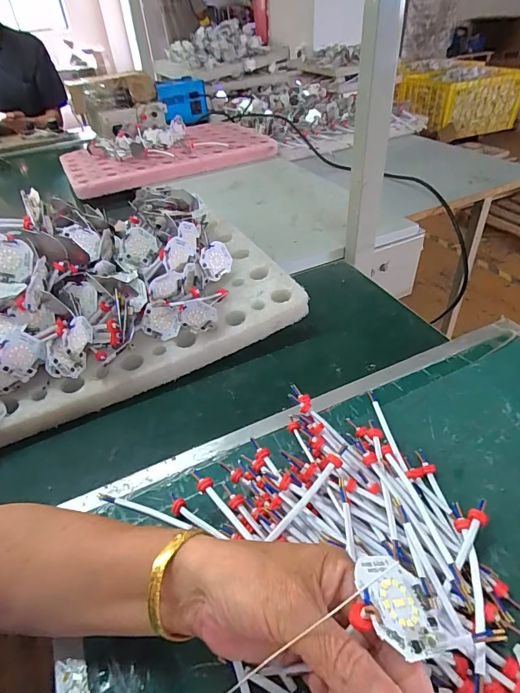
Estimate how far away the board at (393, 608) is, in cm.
20.3
